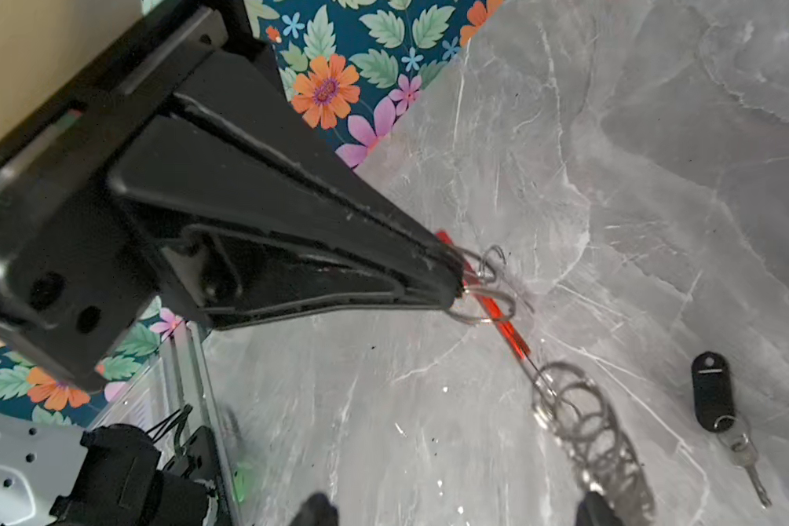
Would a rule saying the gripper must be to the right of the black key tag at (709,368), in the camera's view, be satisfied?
No

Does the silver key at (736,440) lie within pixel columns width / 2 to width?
Yes

